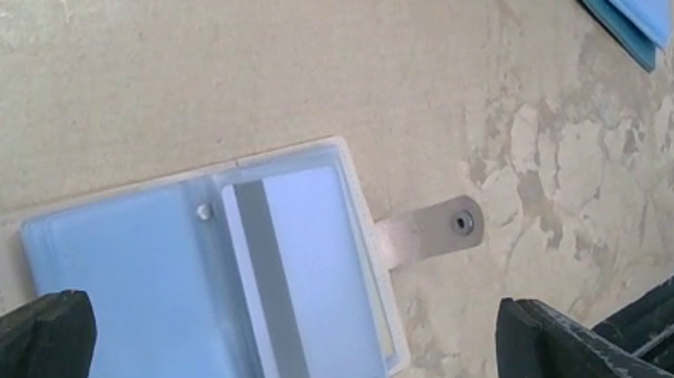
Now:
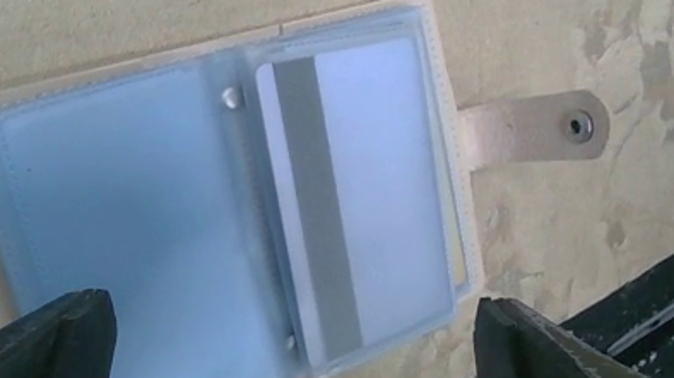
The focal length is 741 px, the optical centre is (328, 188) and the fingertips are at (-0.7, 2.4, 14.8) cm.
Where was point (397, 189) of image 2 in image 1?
[332, 278]
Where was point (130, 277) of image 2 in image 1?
[137, 342]
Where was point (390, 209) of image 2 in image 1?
[328, 293]
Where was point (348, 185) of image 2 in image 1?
[294, 275]
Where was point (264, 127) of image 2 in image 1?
[229, 231]
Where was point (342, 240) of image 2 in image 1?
[294, 318]
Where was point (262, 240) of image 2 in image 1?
[232, 318]
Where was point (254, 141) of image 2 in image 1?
[222, 243]
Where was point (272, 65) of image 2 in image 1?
[233, 186]
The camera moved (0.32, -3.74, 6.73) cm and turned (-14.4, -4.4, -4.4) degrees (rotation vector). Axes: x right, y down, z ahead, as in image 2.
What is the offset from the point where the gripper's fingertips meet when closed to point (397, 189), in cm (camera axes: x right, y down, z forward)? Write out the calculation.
Same point in image 1: (332, 278)
Lens distortion: small
Corrected for the turn = (332, 278) rotated by (14.4, 4.4, 4.4) degrees = (390, 93)
Disparity in y = 93 − 189 = -96 px
Pixels from centre = 93 − 188 = -95 px
Depth = (focal length × move down − pixels from centre × move ahead) / disparity = (741 × (-3.74) − (-95) × 6.73) / (-96) = (-2771.34 − (-639.35)) / (-96) = -2131.99 / (-96) = 22.2 cm
Right of the camera = (x − centre x) × depth / focal length = (397 − 328) × 22.2 / 741 = 2.1 cm
Down from the camera = (y − centre y) × depth / focal length = (189 − 188) × 22.2 / 741 = 0.0 cm
Offset = (right, down, depth) − fingertips = (2.1, 0.0, 22.2) − (-0.7, 2.4, 14.8) = (2.8, -2.4, 7.4) cm
If I closed now, would that point be between the fingertips? no
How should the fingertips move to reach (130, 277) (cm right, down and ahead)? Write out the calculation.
Same point in image 1: (137, 342)
Lens distortion: small
Corrected for the turn = (137, 342) rotated by (14.4, 4.4, 4.4) degrees = (196, 140)
Disparity in y = 140 − 277 = -137 px
Pixels from centre = 140 − 188 = -48 px
Depth = (focal length × move down − pixels from centre × move ahead) / disparity = (741 × (-3.74) − (-48) × 6.73) / (-137) = (-2771.34 − (-323.04)) / (-137) = -2448.3 / (-137) = 17.9 cm
Right of the camera = (x − centre x) × depth / focal length = (130 − 328) × 17.9 / 741 = -4.8 cm
Down from the camera = (y − centre y) × depth / focal length = (277 − 188) × 17.9 / 741 = 2.1 cm
Offset = (right, down, depth) − fingertips = (-4.8, 2.1, 17.9) − (-0.7, 2.4, 14.8) = (-4.1, -0.3, 3.1) cm
If I closed now, would that point be between the fingertips? no
